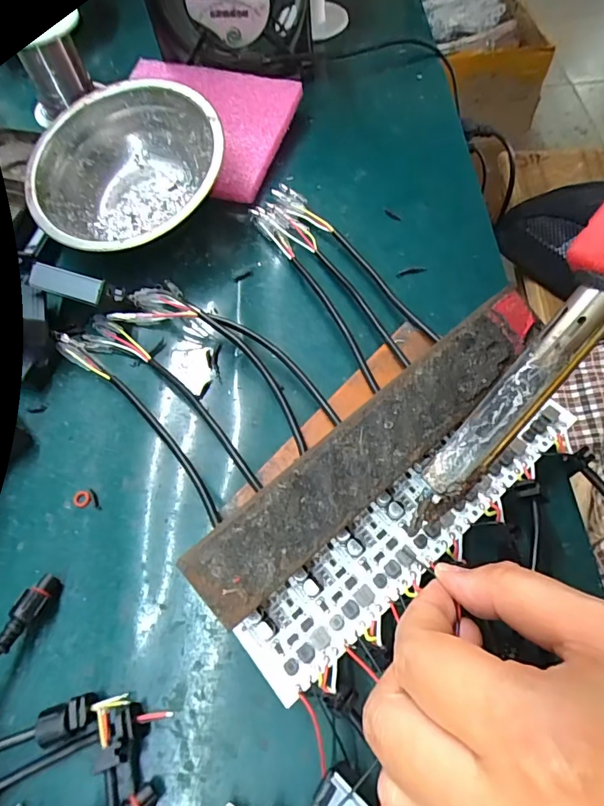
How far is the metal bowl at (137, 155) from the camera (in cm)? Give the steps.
Endpoints: (27, 165), (221, 165)
Actual span ≈ 12.8 cm
Span in pixels = 221 − 27 = 194 px
Focal length ≈ 460 px
Distance = focal length × actual span / span in pixels = 460 × 12.8 / 194 = 30.4 cm
